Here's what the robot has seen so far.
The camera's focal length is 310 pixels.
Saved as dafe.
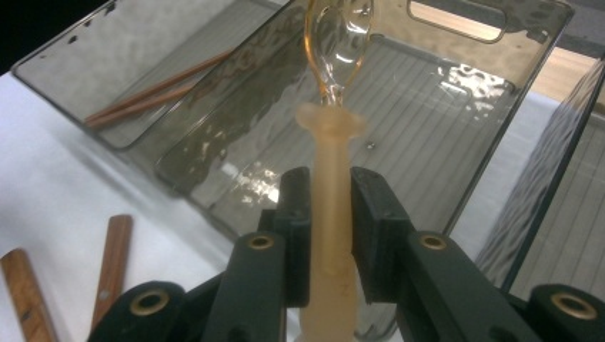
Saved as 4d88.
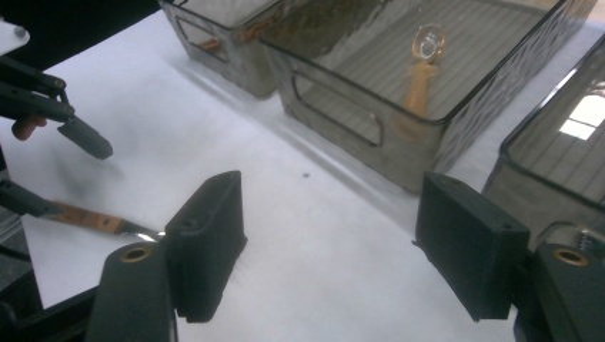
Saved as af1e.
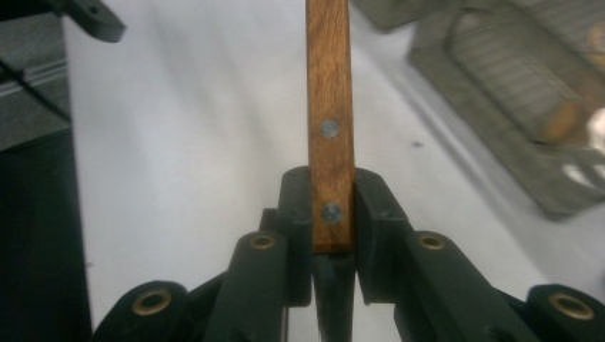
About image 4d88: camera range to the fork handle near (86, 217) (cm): 24.9
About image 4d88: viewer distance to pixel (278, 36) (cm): 24.3
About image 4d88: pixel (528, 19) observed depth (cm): 30.4
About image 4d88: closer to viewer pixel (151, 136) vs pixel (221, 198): pixel (221, 198)
